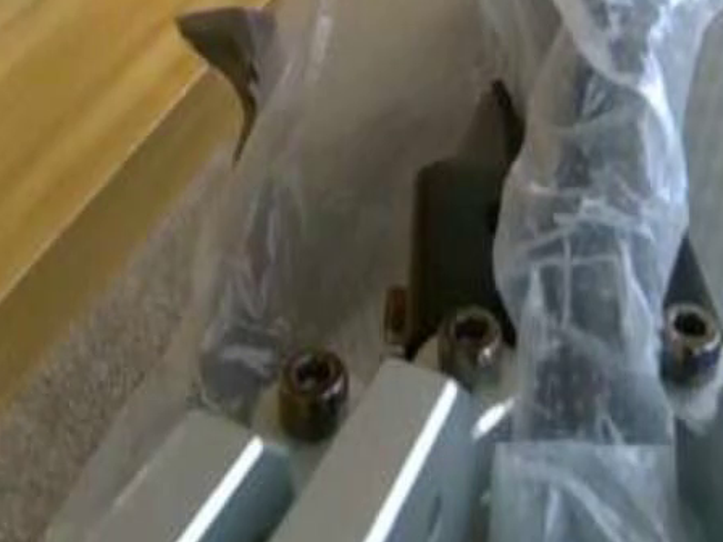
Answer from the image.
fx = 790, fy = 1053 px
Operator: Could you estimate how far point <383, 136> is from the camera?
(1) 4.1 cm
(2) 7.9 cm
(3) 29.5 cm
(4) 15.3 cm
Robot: (4)
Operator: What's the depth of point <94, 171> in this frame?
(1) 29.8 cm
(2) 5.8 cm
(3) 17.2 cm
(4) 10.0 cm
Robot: (1)
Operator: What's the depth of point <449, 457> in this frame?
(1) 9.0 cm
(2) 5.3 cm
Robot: (1)
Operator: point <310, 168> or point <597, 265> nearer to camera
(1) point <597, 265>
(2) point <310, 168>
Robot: (1)
